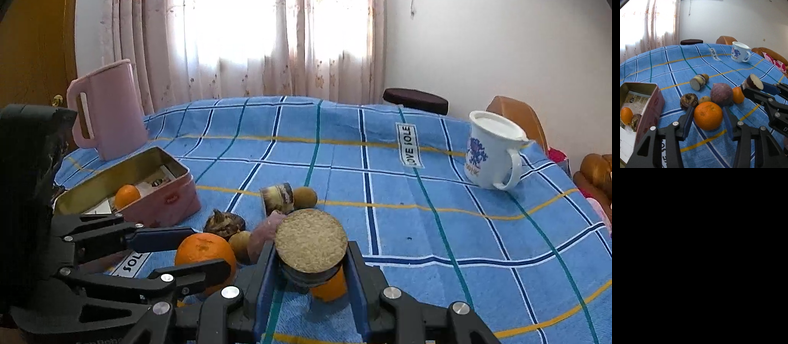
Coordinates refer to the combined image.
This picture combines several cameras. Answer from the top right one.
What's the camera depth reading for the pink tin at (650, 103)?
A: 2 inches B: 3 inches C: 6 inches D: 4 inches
D
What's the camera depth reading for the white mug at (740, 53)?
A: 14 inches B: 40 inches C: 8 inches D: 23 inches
A
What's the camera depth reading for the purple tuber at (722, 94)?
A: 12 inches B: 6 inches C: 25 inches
B
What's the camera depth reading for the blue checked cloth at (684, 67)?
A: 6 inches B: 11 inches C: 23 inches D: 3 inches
B
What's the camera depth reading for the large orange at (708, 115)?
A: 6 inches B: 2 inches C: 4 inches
C
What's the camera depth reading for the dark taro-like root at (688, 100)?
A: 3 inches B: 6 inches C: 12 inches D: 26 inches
B
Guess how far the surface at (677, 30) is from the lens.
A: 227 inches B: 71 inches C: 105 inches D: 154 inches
B
